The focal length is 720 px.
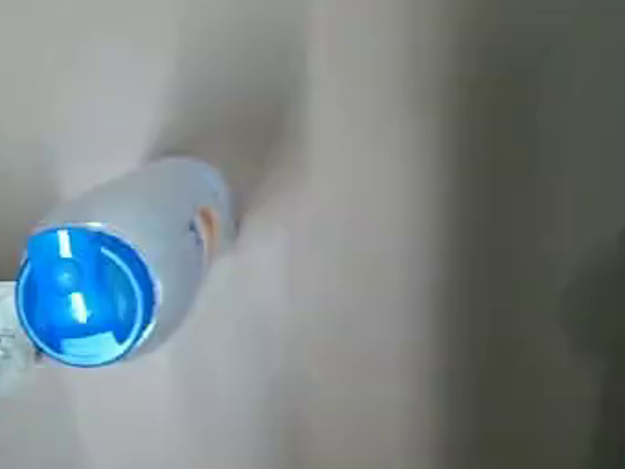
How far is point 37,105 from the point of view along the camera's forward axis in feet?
1.755

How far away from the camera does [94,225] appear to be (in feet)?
1.024

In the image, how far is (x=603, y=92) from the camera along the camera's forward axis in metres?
0.534

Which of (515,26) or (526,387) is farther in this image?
(526,387)

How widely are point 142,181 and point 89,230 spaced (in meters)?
0.111

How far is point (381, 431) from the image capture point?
58.4 cm

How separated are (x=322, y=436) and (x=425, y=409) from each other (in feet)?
0.283

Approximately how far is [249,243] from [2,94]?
22.2cm

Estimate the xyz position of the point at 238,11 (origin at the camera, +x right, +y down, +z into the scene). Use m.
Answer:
(-0.055, -0.159, 0.523)

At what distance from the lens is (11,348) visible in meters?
0.515

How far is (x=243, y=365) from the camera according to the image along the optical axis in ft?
1.883

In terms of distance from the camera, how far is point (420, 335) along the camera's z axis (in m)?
0.568

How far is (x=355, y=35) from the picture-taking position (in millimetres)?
526

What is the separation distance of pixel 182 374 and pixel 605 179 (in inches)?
13.87

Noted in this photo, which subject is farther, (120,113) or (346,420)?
(346,420)

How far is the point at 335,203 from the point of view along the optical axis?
1.800 ft

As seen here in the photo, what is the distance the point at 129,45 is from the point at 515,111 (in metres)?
0.283

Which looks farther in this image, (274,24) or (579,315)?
(579,315)

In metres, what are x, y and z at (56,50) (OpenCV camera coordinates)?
(-0.193, -0.138, 0.527)

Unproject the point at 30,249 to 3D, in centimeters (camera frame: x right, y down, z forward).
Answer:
(-12.4, 0.6, 30.1)

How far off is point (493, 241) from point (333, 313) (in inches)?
5.15
